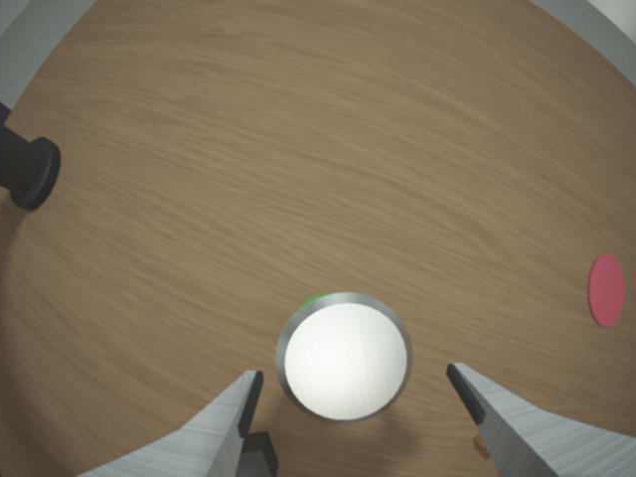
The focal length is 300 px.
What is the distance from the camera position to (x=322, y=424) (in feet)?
0.714

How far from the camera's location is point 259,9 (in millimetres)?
300

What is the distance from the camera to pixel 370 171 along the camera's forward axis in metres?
0.260

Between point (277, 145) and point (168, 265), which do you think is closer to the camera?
point (168, 265)

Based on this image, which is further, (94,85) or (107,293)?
(94,85)

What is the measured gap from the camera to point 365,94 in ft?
0.904

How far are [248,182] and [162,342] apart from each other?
0.160m

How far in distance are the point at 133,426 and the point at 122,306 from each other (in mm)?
118

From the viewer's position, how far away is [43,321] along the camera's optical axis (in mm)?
221

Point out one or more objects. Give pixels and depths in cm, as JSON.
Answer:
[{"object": "block", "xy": [257, 456], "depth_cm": 17.8}, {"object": "coaster", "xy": [605, 290], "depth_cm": 24.1}, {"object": "can", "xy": [344, 358], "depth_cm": 10.3}]

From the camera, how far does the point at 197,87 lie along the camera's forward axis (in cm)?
27.3

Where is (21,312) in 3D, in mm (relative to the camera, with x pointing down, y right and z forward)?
(85, -347, 221)

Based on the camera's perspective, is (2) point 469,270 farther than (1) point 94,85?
No

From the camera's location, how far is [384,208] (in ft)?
0.832

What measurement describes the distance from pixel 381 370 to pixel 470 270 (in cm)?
18.4

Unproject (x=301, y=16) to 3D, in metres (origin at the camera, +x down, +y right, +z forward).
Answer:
(-0.271, -0.022, 0.298)

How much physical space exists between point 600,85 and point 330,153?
0.530 metres

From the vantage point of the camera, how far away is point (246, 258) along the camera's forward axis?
242mm
